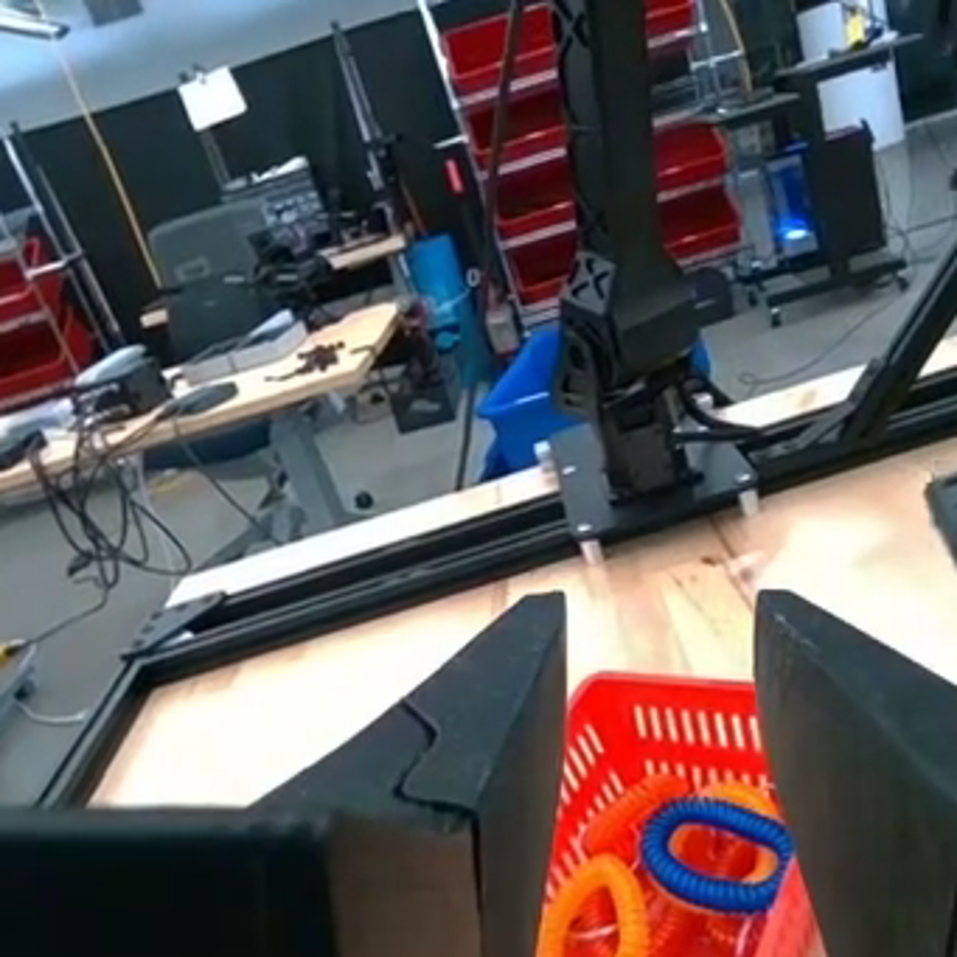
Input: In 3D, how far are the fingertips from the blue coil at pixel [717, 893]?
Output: about 0.214 meters
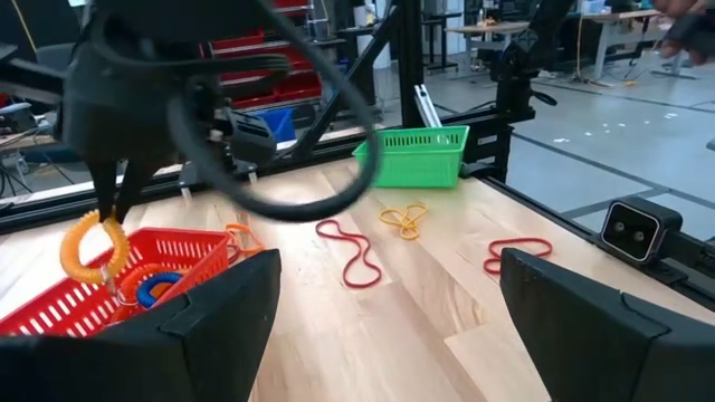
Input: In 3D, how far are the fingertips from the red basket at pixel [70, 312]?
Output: about 0.322 meters
